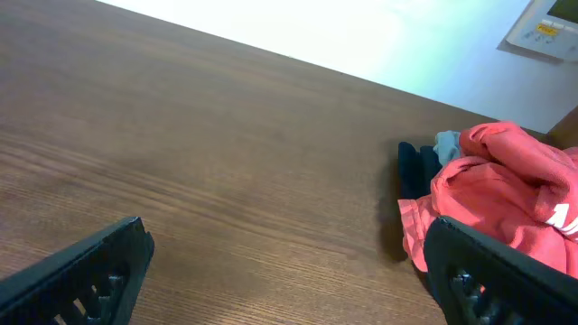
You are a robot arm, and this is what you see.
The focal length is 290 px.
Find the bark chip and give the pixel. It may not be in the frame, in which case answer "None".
None
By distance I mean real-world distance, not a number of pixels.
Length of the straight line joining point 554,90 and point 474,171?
Approx. 18.9 inches.
